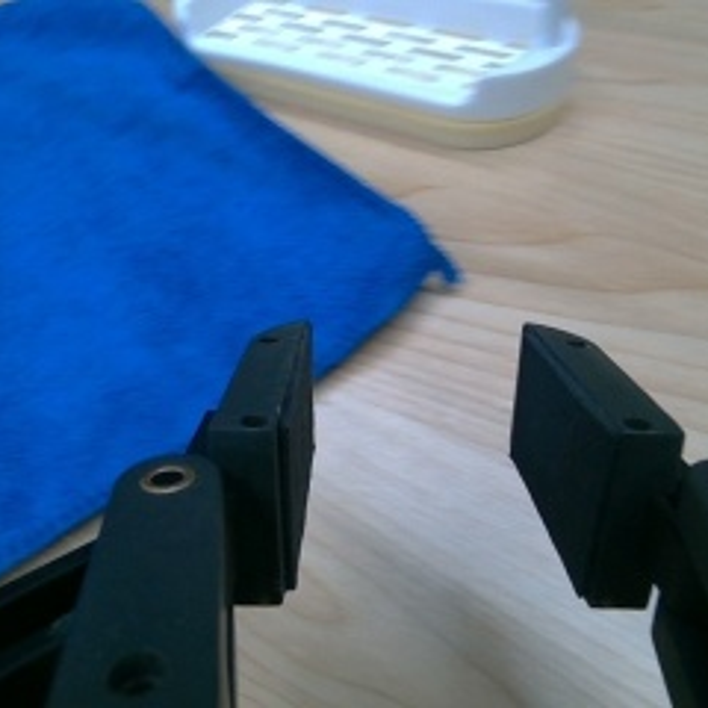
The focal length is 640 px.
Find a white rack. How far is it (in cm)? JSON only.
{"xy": [402, 57], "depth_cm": 24.4}
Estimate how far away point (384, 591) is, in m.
0.132
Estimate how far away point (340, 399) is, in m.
0.163
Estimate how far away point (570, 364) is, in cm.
8.8
